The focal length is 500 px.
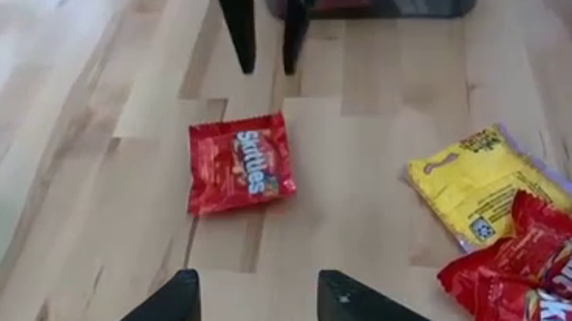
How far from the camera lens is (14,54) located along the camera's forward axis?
0.474m

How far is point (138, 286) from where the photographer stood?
0.295 metres

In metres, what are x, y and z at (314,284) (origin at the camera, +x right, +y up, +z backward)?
(0.016, -0.072, -0.289)

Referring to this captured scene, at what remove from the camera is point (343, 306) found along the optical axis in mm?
88

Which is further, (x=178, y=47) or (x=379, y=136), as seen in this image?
(x=178, y=47)

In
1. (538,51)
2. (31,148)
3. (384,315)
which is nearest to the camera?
(384,315)

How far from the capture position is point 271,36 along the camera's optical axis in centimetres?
45.4

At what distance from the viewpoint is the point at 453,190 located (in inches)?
12.35

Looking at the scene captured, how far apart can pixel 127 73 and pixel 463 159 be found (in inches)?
11.12

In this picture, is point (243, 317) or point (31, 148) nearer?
point (243, 317)

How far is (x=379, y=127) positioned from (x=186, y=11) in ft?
0.782

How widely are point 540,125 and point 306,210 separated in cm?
16.6

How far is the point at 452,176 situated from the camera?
1.048ft

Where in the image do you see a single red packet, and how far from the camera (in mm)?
(240, 164), 335 mm

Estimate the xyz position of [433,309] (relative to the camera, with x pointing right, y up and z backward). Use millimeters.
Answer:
(78, -80, -276)

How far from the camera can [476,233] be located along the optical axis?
0.296 metres

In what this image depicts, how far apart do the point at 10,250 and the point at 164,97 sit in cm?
17.1

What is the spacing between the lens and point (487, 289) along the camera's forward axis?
26.7 cm
